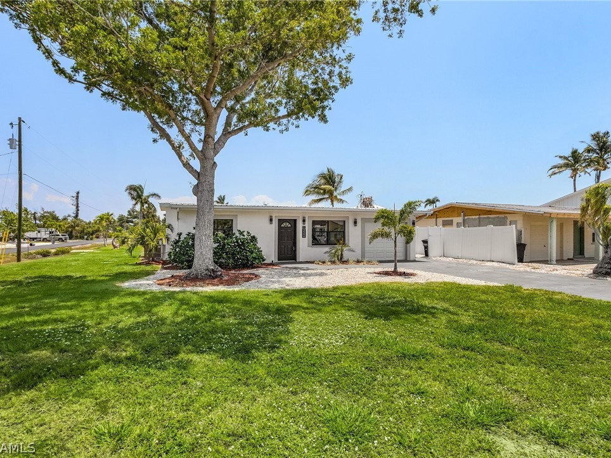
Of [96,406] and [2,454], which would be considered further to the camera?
[96,406]

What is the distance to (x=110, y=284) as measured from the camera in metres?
7.90

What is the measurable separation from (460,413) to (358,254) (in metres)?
12.9

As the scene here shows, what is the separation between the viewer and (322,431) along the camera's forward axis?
2151 mm

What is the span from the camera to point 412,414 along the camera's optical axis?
2.35 metres

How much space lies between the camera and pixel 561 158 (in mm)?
33377

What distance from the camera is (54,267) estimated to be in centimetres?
1193

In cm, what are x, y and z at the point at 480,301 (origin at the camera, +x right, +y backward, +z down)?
(373, -627, 156)

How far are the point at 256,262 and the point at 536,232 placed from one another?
1455 cm

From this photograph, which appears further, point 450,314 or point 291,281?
point 291,281

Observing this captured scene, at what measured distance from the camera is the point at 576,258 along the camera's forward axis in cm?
1657

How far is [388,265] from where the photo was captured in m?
13.5

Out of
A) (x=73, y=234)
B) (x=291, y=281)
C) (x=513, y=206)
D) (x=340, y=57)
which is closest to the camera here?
(x=291, y=281)

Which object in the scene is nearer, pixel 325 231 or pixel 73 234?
pixel 325 231

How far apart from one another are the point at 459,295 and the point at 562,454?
5254 mm

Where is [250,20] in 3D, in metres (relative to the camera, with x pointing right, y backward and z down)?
(-1.48, -7.90, -5.64)

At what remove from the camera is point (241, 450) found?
6.43ft

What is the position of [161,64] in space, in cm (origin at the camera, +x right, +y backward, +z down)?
(-356, -720, -407)

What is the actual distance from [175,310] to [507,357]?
5.15 metres

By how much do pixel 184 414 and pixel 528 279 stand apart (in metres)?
10.9

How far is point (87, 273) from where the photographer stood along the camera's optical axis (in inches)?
395

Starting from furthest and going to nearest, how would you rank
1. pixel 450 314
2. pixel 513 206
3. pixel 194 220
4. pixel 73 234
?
pixel 73 234 > pixel 513 206 > pixel 194 220 > pixel 450 314

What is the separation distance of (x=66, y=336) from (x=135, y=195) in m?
32.5
